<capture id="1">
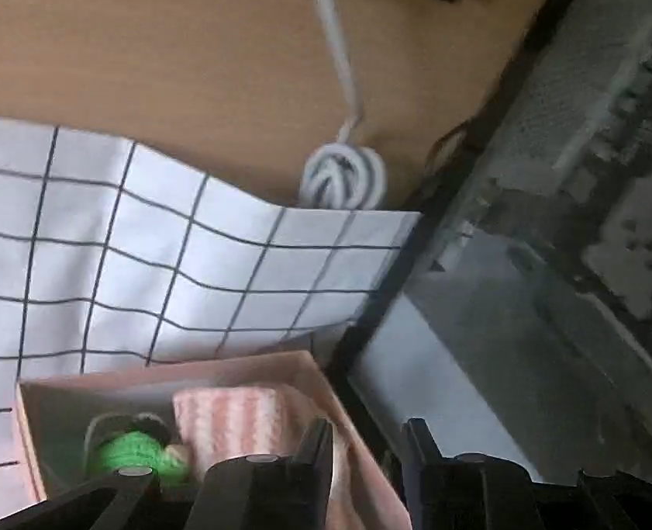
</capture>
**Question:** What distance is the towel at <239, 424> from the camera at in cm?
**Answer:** The camera is 29.2cm from the towel at <239, 424>.

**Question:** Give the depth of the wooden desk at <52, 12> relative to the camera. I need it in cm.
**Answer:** It's 25.6cm away.

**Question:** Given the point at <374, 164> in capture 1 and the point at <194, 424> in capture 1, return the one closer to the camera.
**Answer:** Closer: the point at <194, 424> in capture 1

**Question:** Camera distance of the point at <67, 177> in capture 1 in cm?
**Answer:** I'd say 31.0cm.

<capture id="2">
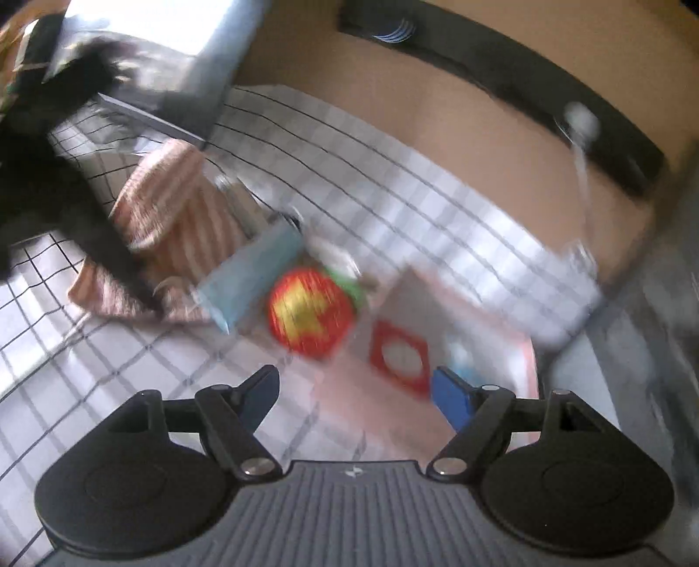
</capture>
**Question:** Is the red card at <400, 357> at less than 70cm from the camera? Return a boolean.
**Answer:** True

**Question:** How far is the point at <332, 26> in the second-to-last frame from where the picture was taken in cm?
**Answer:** Close to 26.0cm.

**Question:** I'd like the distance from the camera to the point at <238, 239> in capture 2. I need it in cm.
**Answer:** Somewhere near 32.2cm.

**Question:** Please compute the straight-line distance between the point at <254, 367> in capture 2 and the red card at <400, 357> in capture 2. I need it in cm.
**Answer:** About 15.6cm.

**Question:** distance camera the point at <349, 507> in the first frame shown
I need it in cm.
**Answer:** About 31.1cm.

